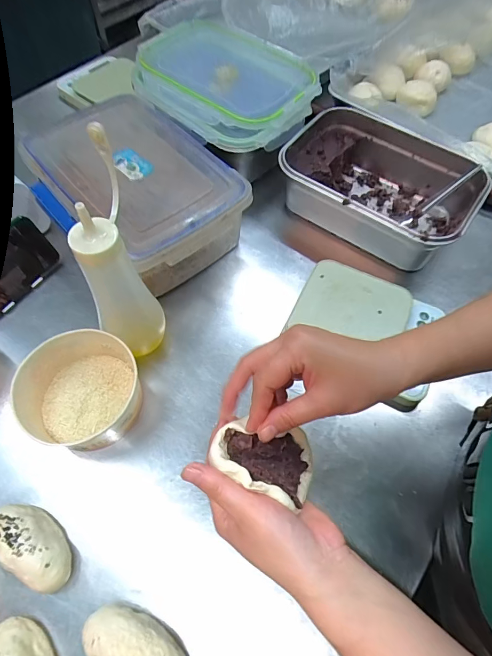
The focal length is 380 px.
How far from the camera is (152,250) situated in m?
0.469

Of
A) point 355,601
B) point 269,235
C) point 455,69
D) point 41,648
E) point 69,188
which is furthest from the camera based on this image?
point 455,69

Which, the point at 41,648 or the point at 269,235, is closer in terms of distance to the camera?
the point at 41,648

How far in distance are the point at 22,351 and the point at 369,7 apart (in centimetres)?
118.4

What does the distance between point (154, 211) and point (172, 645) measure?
0.471 m

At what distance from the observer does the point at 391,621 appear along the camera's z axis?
248mm

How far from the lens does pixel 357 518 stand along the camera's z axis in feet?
1.381

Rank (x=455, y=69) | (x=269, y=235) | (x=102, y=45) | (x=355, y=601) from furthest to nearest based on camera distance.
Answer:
(x=102, y=45)
(x=455, y=69)
(x=269, y=235)
(x=355, y=601)

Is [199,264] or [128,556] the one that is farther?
[199,264]

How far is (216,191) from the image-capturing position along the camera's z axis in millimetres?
514

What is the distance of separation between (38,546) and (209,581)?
0.172 metres

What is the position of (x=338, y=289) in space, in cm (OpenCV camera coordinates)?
(12.8, -5.4, 53.3)

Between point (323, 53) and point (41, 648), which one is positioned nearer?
point (41, 648)

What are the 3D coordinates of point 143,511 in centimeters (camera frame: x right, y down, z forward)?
(-11.4, 20.4, 42.8)

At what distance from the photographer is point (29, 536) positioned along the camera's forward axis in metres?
0.364

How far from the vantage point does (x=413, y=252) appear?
0.539 m

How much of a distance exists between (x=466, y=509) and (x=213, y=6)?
1.211 meters

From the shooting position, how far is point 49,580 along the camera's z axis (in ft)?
1.176

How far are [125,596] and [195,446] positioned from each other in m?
0.158

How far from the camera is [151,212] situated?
0.507 m

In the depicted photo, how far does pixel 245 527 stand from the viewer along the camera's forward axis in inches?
10.68

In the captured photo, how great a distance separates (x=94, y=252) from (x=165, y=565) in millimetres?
327

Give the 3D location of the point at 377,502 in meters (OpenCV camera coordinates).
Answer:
(0.147, 0.195, 0.431)
